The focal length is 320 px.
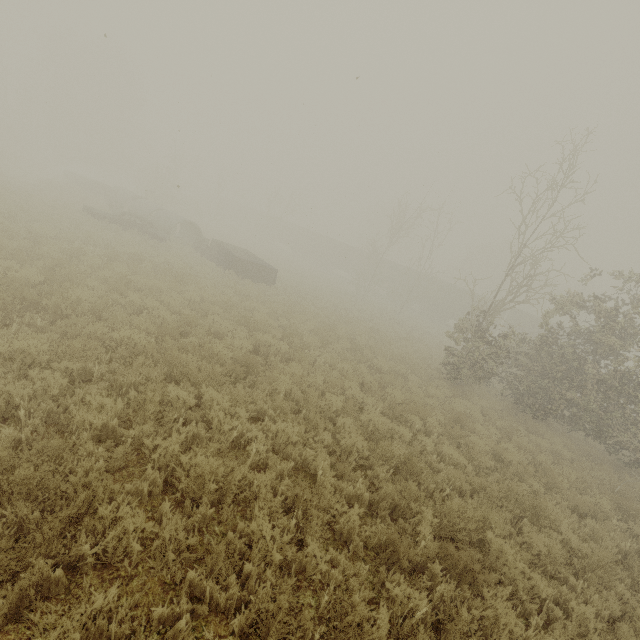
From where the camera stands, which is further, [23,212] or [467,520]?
[23,212]

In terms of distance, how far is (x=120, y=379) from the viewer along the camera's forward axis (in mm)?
5742

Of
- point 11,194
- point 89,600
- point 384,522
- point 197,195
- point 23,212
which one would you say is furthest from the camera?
point 197,195

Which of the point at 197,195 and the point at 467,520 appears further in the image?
the point at 197,195

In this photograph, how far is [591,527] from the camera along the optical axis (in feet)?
23.7

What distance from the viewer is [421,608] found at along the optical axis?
379 cm

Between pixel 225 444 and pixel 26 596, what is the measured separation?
2.97 meters

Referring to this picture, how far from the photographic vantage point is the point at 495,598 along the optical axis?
13.6ft

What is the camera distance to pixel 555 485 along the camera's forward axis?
848 cm

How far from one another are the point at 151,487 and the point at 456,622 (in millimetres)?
4127

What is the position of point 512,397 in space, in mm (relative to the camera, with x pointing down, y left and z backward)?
(3726, -9254, -15383)

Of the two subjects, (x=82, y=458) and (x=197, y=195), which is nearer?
(x=82, y=458)

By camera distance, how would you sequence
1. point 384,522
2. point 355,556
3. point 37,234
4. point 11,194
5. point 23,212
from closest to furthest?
point 355,556 < point 384,522 < point 37,234 < point 23,212 < point 11,194

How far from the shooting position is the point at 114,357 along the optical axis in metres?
6.70

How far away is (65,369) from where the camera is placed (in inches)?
218

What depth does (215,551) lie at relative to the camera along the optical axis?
11.7ft

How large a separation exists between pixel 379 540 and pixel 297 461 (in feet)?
6.21

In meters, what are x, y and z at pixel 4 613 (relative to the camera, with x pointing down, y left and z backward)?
(2.41, 2.59, -2.62)

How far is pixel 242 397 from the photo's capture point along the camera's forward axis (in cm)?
648

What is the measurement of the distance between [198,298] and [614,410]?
1593 cm

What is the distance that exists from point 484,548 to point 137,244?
698 inches
